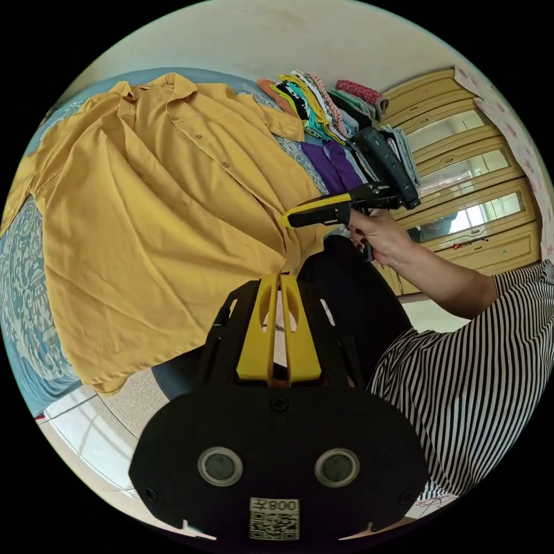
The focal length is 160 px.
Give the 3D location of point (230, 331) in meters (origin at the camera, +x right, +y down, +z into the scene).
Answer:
(-0.025, 0.025, 0.078)

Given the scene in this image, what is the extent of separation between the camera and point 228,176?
27.2 centimetres

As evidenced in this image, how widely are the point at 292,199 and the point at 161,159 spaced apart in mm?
299

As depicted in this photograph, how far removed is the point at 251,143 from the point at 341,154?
563 millimetres

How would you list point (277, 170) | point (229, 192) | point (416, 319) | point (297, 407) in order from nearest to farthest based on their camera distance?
point (297, 407) < point (229, 192) < point (277, 170) < point (416, 319)

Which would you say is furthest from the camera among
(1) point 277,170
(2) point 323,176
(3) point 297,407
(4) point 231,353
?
(2) point 323,176

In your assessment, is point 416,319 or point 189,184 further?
point 416,319

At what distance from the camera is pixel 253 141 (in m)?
0.334

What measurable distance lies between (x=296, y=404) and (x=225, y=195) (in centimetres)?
31.6

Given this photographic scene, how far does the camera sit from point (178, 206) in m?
0.211

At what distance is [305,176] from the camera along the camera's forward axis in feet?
1.337

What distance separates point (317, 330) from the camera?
80 mm

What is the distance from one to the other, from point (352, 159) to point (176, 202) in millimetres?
923

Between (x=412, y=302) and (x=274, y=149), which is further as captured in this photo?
(x=412, y=302)

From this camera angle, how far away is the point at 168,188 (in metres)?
0.202

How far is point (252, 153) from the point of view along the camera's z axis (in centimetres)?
32.6

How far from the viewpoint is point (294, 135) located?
46.8cm

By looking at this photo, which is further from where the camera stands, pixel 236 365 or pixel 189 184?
pixel 189 184

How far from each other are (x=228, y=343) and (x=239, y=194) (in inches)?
11.26

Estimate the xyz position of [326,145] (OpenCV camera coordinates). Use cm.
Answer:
(22.3, -64.4, 58.7)

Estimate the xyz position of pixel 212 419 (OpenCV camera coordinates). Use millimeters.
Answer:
(-23, 47, 41)

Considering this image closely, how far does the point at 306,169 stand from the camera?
0.484m

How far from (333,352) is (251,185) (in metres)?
0.333
